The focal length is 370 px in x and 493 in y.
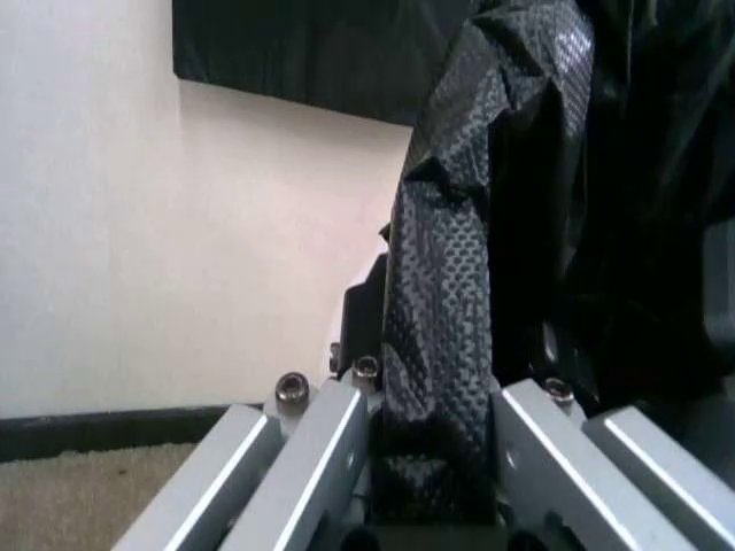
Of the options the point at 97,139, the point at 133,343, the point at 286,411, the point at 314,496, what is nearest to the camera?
the point at 314,496

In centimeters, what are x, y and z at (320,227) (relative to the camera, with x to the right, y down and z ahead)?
(-5.7, -4.9, 48.1)

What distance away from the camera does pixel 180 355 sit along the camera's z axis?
1.631 ft

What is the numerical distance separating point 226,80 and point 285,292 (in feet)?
0.705

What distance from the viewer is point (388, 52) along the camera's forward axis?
15.41 inches

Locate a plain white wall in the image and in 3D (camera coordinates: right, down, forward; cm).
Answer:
[172, 254], at (-22.8, -2.2, 43.8)

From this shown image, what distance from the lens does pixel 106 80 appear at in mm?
349

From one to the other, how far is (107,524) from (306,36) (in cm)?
49.0

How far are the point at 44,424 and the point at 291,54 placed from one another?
0.474 meters

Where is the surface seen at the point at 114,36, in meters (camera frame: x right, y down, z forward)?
(-0.230, -0.167, 0.336)

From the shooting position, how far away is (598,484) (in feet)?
0.207

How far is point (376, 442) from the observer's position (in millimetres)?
91

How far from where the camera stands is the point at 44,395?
1.524ft

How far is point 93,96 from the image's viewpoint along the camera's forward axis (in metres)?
0.351

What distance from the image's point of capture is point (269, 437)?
0.082 m

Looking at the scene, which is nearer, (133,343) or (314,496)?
(314,496)

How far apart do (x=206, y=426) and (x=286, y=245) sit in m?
0.246

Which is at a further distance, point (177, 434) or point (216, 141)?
point (177, 434)
